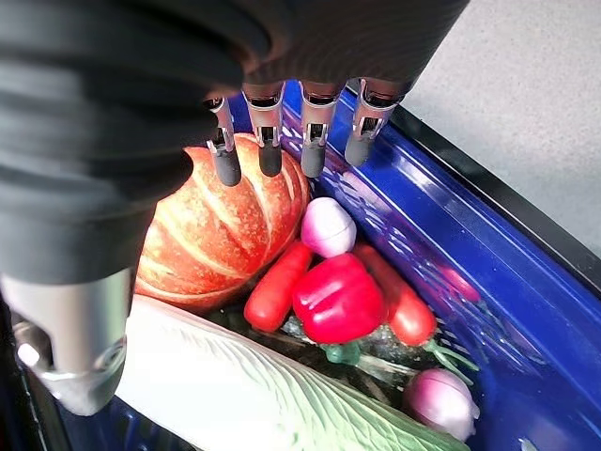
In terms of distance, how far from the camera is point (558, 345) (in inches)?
6.33

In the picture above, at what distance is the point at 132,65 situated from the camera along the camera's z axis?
3.9cm

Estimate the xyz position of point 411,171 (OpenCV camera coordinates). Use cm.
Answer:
(7.9, -4.2, 18.8)

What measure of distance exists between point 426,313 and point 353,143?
199mm

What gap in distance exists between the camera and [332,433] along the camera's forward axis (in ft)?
0.629

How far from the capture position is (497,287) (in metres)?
0.181

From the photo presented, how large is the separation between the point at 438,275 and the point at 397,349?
125 mm

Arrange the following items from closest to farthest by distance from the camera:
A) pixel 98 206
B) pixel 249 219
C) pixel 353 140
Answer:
1. pixel 98 206
2. pixel 353 140
3. pixel 249 219

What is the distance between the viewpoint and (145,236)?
6.2 centimetres

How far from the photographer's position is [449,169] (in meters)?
0.172

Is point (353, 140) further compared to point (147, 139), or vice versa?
point (353, 140)

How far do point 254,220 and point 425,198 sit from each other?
12.5 cm

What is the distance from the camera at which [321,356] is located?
0.301 meters

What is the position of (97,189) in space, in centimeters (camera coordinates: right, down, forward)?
(-2.9, -0.7, 4.5)

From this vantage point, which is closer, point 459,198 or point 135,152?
point 135,152

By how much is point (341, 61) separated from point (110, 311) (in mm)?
80

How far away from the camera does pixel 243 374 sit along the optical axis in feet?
0.673

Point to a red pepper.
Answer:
[341,299]
